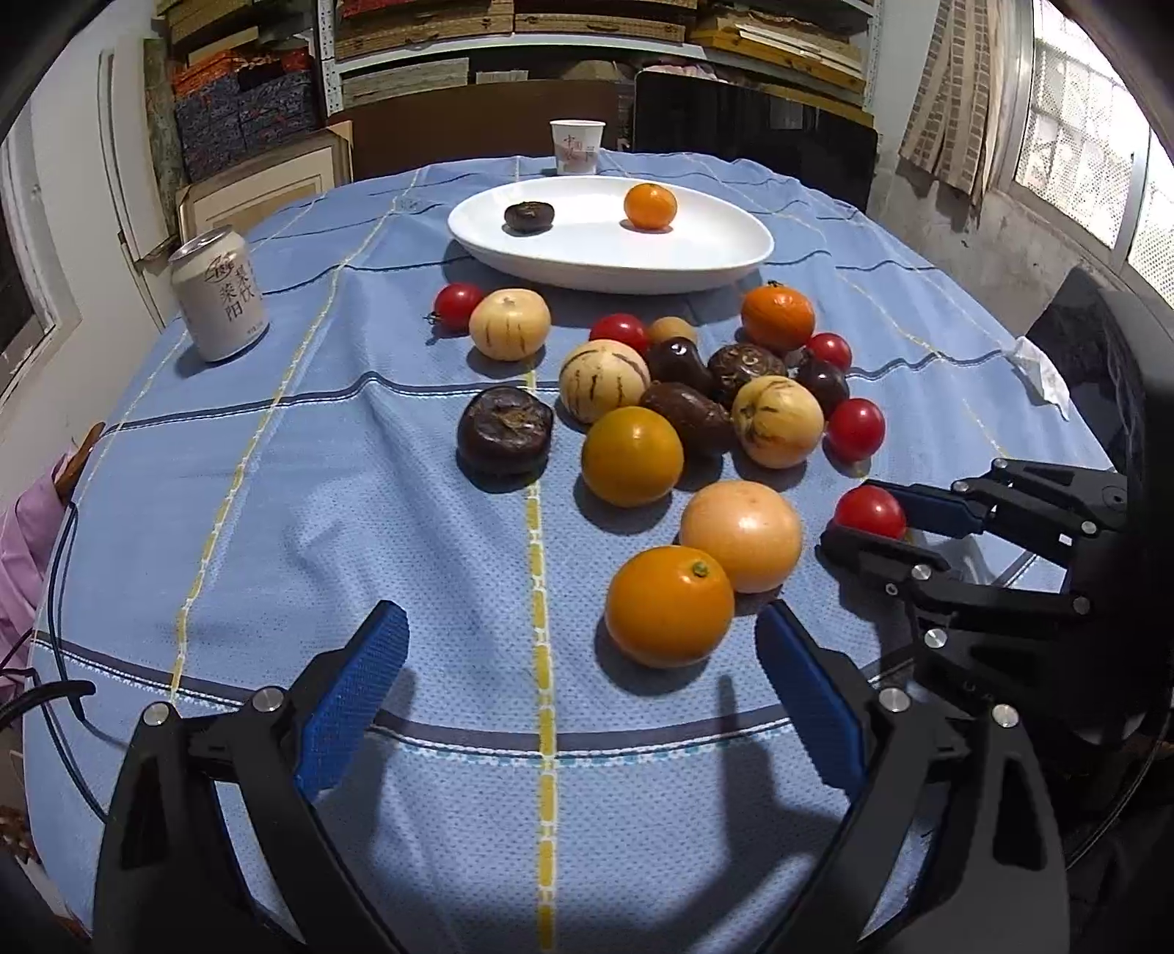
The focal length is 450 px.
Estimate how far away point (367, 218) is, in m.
0.416
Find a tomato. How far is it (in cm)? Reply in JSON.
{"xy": [866, 508], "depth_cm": 14.9}
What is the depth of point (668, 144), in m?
2.655
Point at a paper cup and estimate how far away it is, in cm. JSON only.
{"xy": [577, 137], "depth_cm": 45.8}
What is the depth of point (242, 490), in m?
0.172
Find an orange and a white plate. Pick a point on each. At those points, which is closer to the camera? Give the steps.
Orange: pixel (670, 601), depth ≈ 11.3 cm
White plate: pixel (715, 243), depth ≈ 34.0 cm
Comparison: 11.3 < 34.0
Closer: orange
